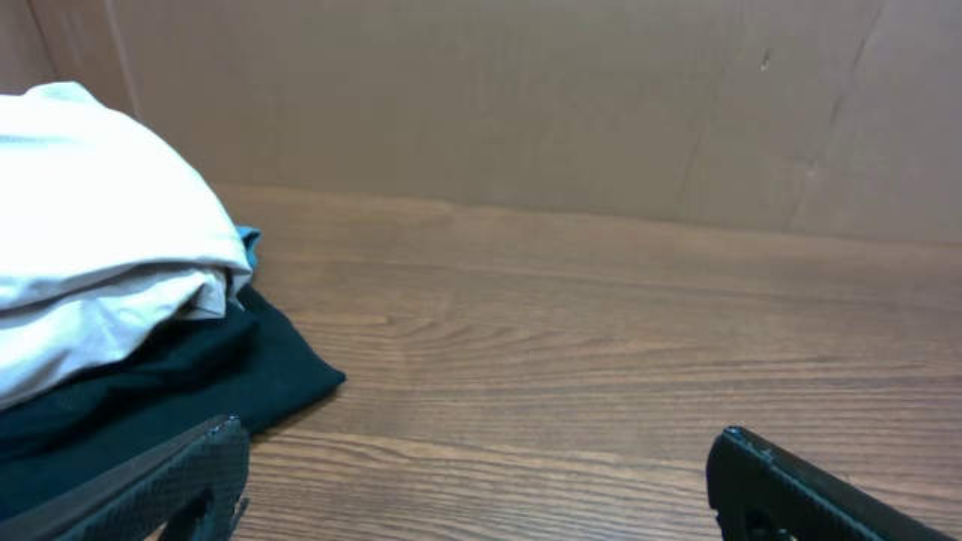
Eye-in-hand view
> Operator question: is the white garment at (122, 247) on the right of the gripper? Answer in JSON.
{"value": false}
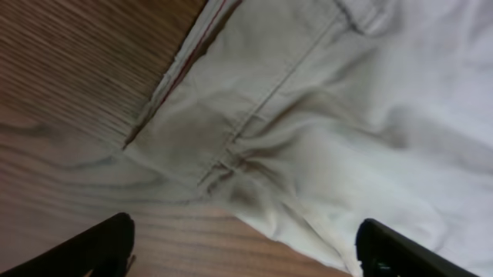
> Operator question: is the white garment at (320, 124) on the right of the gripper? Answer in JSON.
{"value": true}
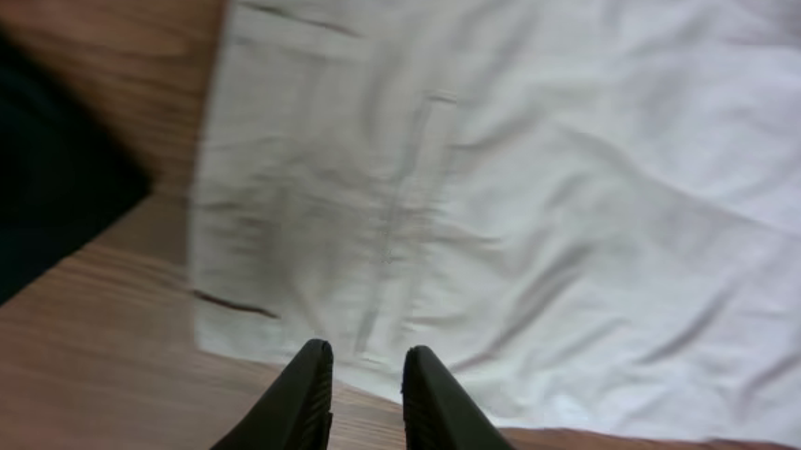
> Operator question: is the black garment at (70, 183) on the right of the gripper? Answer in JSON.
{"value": false}
